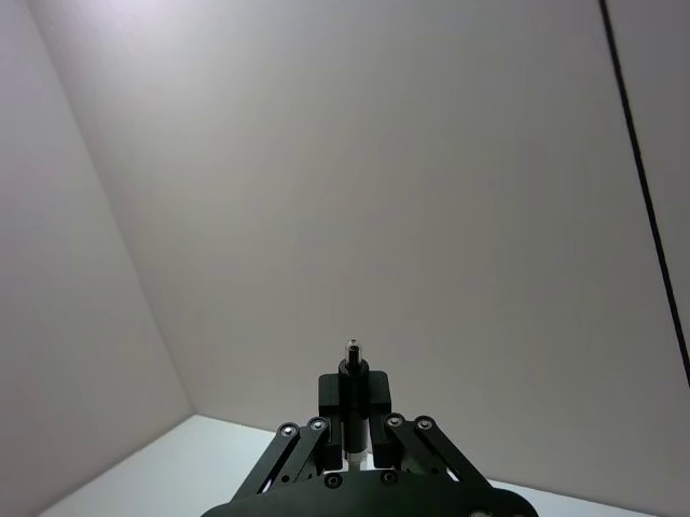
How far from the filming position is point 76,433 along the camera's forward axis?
794 mm

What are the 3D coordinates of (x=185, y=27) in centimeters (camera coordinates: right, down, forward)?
(-21.6, -32.0, 58.1)

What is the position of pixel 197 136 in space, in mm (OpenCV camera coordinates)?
(-222, -189, 650)

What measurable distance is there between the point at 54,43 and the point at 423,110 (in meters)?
0.832

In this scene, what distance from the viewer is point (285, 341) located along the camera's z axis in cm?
69.2

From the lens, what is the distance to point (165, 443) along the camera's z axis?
864 millimetres

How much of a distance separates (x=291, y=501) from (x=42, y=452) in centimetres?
87.7

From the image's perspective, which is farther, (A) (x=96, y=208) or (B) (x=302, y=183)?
(A) (x=96, y=208)

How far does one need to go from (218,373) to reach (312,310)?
1.242 ft

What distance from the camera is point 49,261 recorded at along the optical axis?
78.5 centimetres

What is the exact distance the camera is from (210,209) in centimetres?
69.5

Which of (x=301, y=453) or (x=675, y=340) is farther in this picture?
(x=675, y=340)

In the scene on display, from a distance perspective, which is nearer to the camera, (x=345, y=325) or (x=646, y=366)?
(x=646, y=366)

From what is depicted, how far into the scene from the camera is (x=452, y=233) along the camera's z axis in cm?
43.7

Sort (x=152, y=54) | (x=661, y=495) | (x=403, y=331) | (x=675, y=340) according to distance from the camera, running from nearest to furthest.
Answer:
(x=675, y=340) → (x=661, y=495) → (x=403, y=331) → (x=152, y=54)

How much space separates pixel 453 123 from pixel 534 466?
0.381m

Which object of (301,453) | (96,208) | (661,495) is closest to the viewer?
(301,453)

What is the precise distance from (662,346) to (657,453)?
11.0cm

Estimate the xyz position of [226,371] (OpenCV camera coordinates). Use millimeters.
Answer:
(-235, 229, 862)

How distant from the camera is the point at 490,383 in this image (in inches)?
18.46

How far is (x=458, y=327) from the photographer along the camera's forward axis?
471mm

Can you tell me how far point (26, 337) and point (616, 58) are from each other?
92.9 centimetres

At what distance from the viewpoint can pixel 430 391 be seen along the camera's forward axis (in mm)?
531
